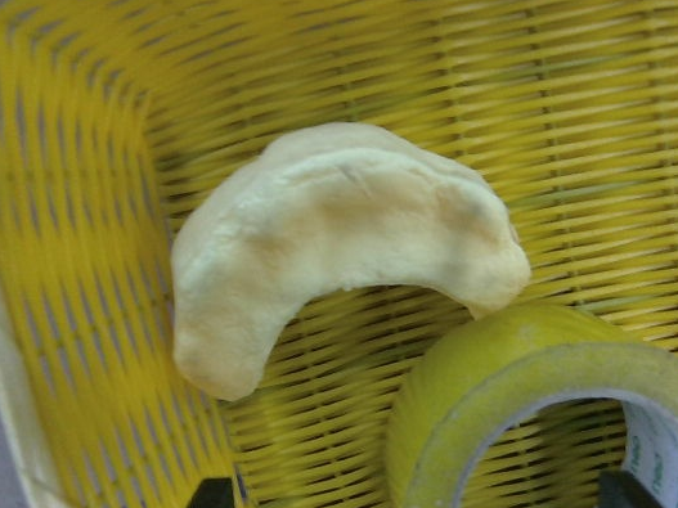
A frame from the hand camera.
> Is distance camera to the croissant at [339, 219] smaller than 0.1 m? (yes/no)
No.
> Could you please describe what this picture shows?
A pale, crescent-shaped item that looks like a croissant or bread roll lies in a yellow woven basket beside a roll of yellowish tape, with dark gripper tips just visible at the bottom edge.
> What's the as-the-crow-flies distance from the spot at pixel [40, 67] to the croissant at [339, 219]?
0.095 m.
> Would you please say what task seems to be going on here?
The gripper seems to be picking items from, or placing them into, a yellow basket, though it isn't clear which.
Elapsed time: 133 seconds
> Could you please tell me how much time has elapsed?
The elapsed time is 133 seconds.
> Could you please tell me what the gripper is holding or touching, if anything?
The gripper does not appear to be holding anything.
